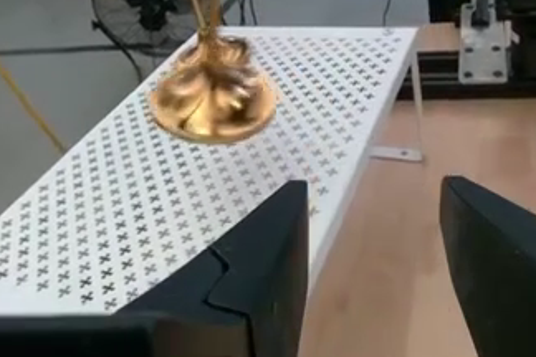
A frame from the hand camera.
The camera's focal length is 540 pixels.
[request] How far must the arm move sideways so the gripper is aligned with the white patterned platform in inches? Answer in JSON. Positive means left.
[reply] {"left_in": 4.7}
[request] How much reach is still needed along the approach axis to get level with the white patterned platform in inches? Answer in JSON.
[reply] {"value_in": 7.7}
